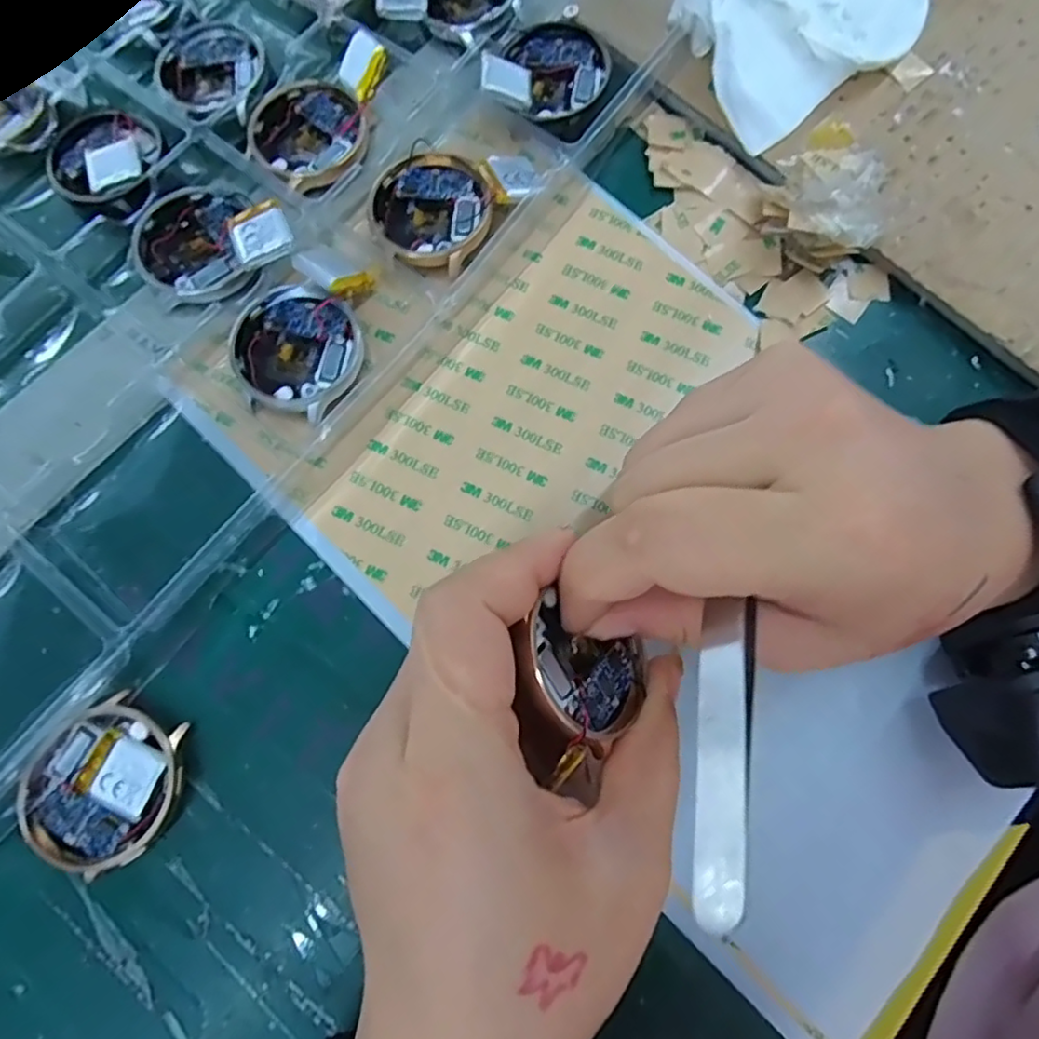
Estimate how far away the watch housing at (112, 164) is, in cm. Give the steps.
Opposite edges: (50, 145), (153, 178)
True size ≈ 4.1 cm
Size in the image = √((153 − 50)² + (178 − 145)²) = 108 px
Focal length ≈ 620 px
Distance from the camera = focal length × true size / size in the image = 620 × 4.1 / 108 = 23.5 cm
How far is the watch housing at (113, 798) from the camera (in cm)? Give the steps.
Opposite edges: (128, 691), (36, 854)
True size ≈ 5.6 cm
Size in the image = √((128 − 36)² + (854 − 691)²) = 187 px
Distance from the camera = focal length × true size / size in the image = 620 × 5.6 / 187 = 18.6 cm
